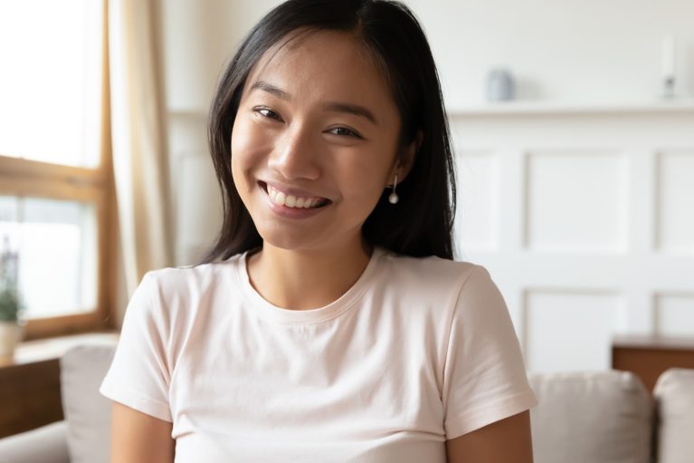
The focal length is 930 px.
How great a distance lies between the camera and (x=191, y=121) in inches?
165

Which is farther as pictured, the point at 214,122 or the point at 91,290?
the point at 91,290

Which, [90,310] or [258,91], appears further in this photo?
[90,310]

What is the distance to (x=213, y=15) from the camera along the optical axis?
4.20m

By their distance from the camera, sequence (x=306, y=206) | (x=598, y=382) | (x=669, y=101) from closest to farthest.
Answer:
(x=306, y=206) → (x=598, y=382) → (x=669, y=101)

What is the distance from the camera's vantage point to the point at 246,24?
416 cm

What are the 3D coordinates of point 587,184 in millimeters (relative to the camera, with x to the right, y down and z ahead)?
(986, -193, 3829)

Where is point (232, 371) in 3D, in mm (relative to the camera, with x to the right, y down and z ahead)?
(-156, 192, 1267)

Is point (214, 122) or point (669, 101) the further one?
point (669, 101)

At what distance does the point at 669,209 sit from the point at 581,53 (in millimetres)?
734

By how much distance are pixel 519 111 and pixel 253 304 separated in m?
2.69

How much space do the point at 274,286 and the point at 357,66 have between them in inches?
13.3

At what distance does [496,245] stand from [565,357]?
0.53 metres

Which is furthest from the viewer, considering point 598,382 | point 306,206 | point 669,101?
point 669,101

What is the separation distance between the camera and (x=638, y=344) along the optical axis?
3205 millimetres

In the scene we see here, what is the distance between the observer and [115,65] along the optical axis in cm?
374

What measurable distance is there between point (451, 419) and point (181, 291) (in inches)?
16.9

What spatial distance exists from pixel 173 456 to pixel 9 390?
1.74m

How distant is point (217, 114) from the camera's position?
1.32 m

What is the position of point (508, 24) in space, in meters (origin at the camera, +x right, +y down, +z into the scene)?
(0.68, -0.87, 3.93)

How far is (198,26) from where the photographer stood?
165 inches

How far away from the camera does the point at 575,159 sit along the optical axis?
12.6ft

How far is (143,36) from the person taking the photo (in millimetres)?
3763
